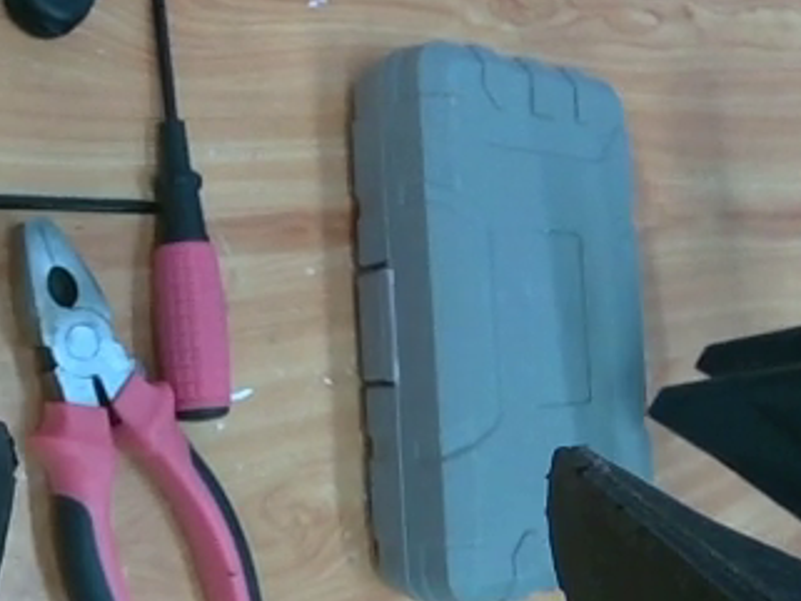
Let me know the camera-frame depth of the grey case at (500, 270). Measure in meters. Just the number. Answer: 0.34
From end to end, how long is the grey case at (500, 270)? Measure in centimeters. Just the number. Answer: 20
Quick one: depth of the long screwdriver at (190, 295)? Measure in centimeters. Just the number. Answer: 30
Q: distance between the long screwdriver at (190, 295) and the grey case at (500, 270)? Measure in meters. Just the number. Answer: 0.11
